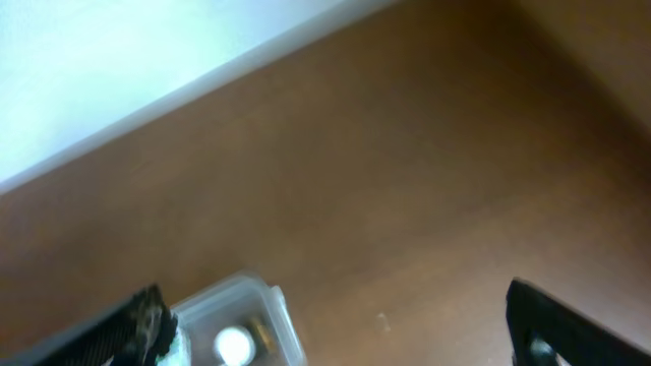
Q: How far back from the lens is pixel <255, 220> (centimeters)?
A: I'd estimate 48.6 centimeters.
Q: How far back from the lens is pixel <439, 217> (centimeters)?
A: I'd estimate 44.8 centimeters.
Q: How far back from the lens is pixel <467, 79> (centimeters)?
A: I'd estimate 51.1 centimeters.
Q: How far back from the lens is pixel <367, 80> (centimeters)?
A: I'd estimate 53.7 centimeters.
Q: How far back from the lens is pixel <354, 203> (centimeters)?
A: I'd estimate 47.2 centimeters.
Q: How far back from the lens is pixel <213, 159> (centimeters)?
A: I'd estimate 53.3 centimeters.
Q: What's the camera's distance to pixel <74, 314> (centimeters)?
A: Pixel <74, 314> sits about 48.1 centimeters away.
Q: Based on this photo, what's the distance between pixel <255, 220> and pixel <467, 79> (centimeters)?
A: Straight line: 38.9 centimeters.
